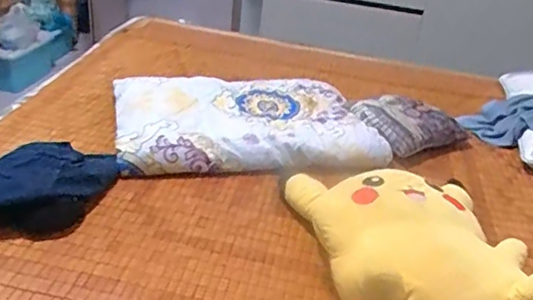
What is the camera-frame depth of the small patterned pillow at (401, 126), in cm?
164.5
